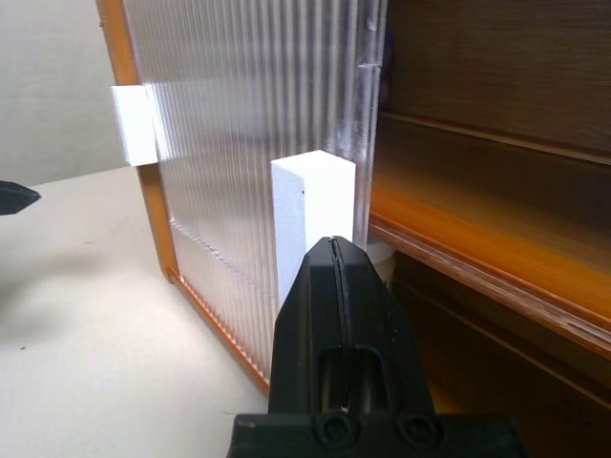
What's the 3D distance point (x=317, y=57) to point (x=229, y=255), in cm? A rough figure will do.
13 centimeters
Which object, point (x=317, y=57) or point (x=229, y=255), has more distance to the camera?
point (x=229, y=255)
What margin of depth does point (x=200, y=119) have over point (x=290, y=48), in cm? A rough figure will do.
8 centimeters
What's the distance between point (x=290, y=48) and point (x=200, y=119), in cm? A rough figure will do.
10 centimeters
